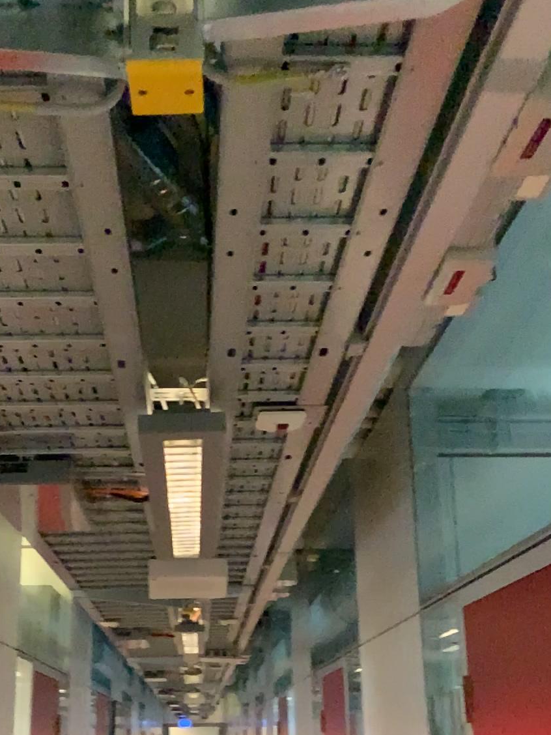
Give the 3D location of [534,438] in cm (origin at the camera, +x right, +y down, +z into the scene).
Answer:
(109, 30, 442)

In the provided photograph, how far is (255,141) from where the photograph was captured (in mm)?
1058

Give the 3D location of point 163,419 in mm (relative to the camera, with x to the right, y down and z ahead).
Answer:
(-198, 91, 1820)

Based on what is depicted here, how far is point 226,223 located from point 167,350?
2404 millimetres

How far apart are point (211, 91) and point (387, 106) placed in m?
0.17

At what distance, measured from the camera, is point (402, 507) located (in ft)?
11.8

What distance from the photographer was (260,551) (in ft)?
10.2

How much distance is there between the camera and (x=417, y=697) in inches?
136

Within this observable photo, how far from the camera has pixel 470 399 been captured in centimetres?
401

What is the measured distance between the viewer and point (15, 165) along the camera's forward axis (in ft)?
3.56

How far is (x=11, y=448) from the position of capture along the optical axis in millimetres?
2018

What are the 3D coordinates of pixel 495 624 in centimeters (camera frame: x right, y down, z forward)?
(54, 64, 255)

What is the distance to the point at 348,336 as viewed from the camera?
60.5 inches

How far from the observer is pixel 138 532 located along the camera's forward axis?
2.87 m

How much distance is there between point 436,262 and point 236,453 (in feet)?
3.22
